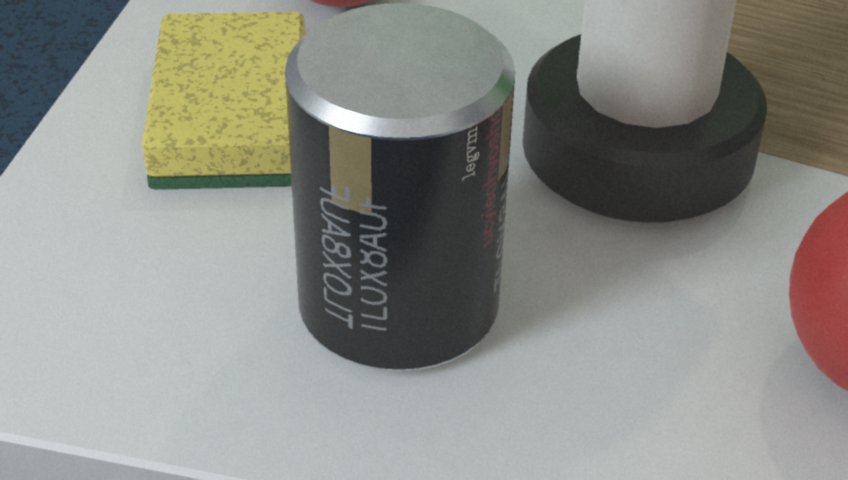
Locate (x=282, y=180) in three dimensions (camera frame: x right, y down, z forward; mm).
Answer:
(-57, -24, 571)

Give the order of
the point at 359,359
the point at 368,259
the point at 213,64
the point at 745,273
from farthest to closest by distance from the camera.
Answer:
the point at 213,64 > the point at 745,273 > the point at 359,359 > the point at 368,259

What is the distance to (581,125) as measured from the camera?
1.802 feet

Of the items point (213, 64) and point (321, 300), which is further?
point (213, 64)

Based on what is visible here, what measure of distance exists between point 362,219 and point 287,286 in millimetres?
90

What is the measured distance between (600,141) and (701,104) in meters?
0.044

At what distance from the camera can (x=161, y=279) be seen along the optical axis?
1.743ft

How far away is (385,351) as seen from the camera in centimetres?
48.6

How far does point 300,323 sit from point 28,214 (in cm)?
12.7

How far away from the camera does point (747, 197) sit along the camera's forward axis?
1.883 feet

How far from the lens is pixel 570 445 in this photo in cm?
47.3

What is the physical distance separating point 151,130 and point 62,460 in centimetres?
14.8

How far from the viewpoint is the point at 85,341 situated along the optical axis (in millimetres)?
506

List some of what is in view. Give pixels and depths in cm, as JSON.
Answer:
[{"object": "can", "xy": [399, 182], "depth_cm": 43.6}]

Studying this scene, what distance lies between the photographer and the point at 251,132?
561mm

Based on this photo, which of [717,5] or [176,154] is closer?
[717,5]

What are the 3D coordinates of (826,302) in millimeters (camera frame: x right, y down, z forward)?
(131, 20, 457)

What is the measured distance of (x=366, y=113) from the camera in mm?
427
